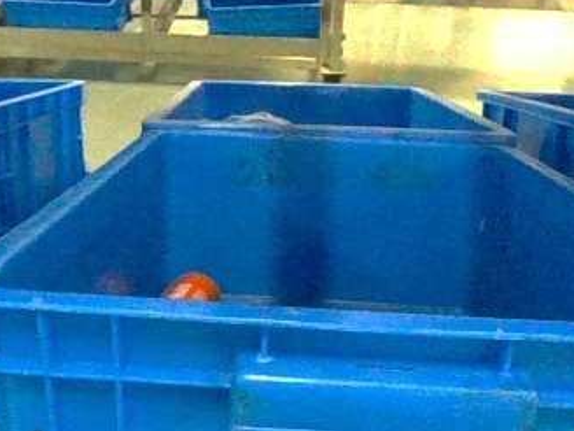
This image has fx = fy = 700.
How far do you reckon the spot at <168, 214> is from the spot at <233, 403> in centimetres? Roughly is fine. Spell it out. Forty-two centimetres.
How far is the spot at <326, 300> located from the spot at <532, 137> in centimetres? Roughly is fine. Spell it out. Forty centimetres.
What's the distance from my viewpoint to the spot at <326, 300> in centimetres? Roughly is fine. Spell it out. Sixty-seven centimetres.
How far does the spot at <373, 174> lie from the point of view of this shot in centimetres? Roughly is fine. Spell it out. Sixty-five centimetres.
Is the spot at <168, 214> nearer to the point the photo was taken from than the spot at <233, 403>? No.
